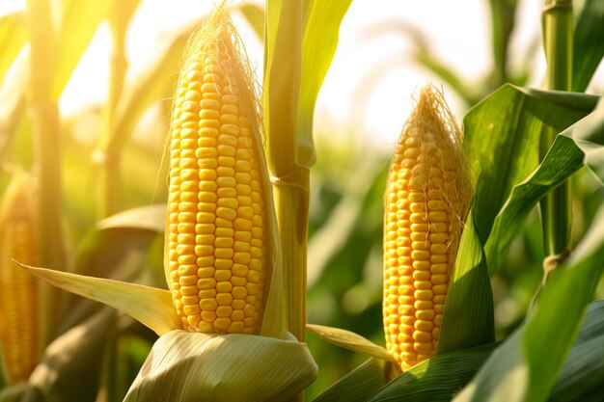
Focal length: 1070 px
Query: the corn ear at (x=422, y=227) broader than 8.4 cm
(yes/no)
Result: no
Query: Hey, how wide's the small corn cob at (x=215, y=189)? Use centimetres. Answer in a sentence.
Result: Side to side, the width of the small corn cob at (x=215, y=189) is about 5.7 cm.
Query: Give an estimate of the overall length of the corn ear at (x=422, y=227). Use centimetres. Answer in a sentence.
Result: The actual length of the corn ear at (x=422, y=227) is close to 17.3 cm.
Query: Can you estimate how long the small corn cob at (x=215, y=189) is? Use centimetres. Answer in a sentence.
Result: The longest visible dimension of the small corn cob at (x=215, y=189) is 18.5 cm.
